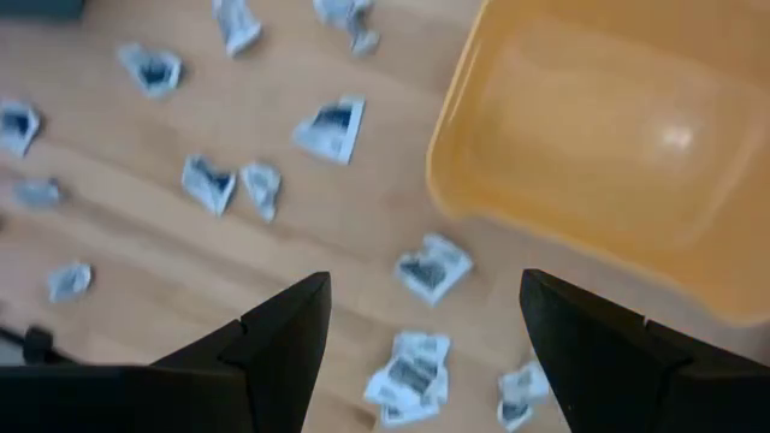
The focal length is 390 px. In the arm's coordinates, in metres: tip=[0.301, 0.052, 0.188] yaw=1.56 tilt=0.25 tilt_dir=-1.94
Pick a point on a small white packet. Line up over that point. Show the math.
Small white packet: pixel (19, 119)
Going straight down, the gripper lands at: (463, 177)
Error right in the picture: about -0.402 m
Error up in the picture: about 0.038 m
Picture right, in the arm's axes = (cos(yaw), sin(yaw)) = (cos(1.56), sin(1.56)) = (0.011, 1.000)
Picture up, in the arm's axes = (-sin(yaw), cos(yaw)) = (-1.000, 0.011)
Move = error right * picture right + error up * picture up = -0.402 * (0.011, 1.000) + 0.038 * (-1.000, 0.011) = (-0.042, -0.402) m
New position = tip + move = (0.301, 0.052) + (-0.042, -0.402) = (0.259, -0.350) m
Distance to move = sqrt((-0.042)^2 + (-0.402)^2) = 0.404 m
Lined up to begin with (within 0.02 m)? 0.404 >= 0.02, so no
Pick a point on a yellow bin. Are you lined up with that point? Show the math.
Yellow bin: pixel (599, 148)
Going straight down, the gripper lands at: (463, 177)
Error right in the picture: about 0.091 m
Error up in the picture: about 0.023 m
Picture right, in the arm's axes = (cos(yaw), sin(yaw)) = (cos(1.56), sin(1.56)) = (0.011, 1.000)
Picture up, in the arm's axes = (-sin(yaw), cos(yaw)) = (-1.000, 0.011)
Move = error right * picture right + error up * picture up = 0.091 * (0.011, 1.000) + 0.023 * (-1.000, 0.011) = (-0.022, 0.091) m
New position = tip + move = (0.301, 0.052) + (-0.022, 0.091) = (0.279, 0.143) m
Distance to move = sqrt((-0.022)^2 + 0.091^2) = 0.094 m
Lined up (within 0.02 m)? 0.094 >= 0.02, so no
